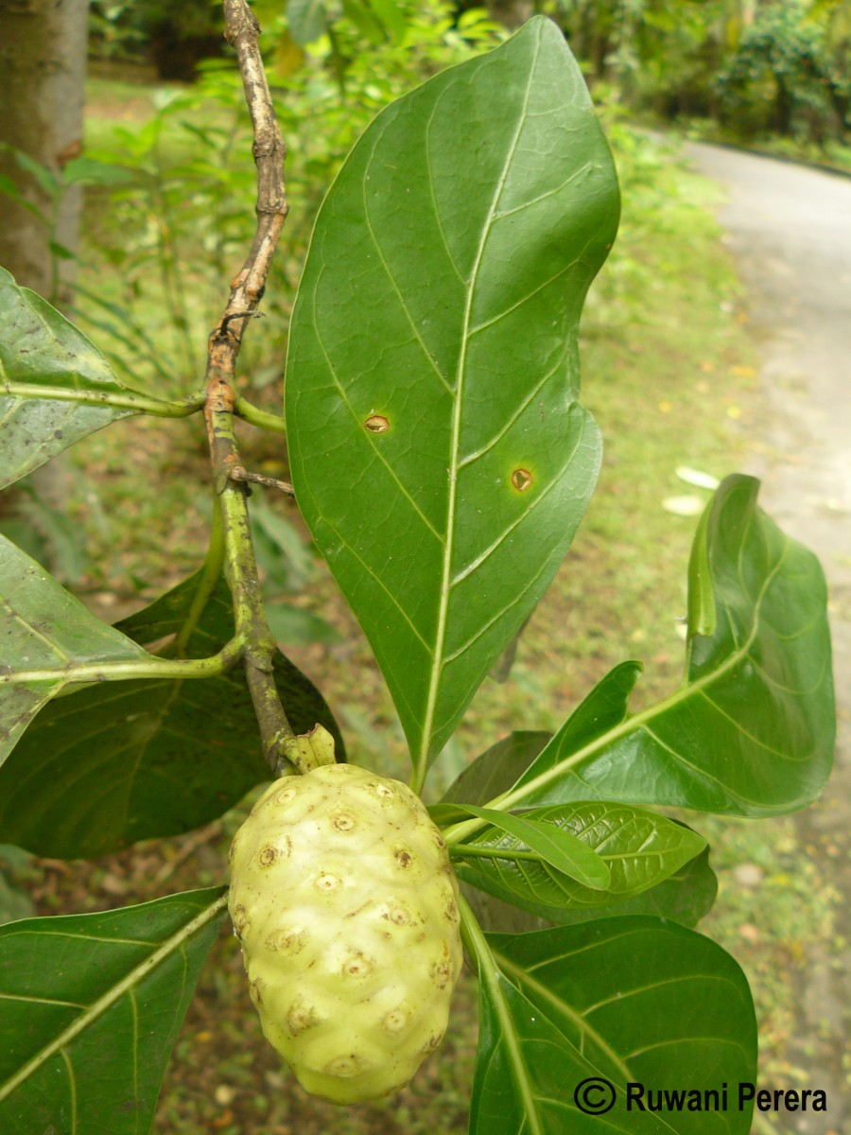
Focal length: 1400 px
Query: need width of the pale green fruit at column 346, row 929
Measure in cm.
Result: 4.8 cm.
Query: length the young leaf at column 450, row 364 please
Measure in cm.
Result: 21.3 cm.
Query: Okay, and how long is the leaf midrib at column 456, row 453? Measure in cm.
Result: 20.9 cm.
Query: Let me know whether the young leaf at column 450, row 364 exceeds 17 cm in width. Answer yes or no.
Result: No.
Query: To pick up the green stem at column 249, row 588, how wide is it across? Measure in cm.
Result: 0.7 cm.
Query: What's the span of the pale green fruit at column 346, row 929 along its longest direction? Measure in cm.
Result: 7.4 cm.
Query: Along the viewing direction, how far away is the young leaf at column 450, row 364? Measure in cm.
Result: 39.2 cm.
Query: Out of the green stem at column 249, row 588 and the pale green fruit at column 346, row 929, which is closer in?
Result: The pale green fruit.
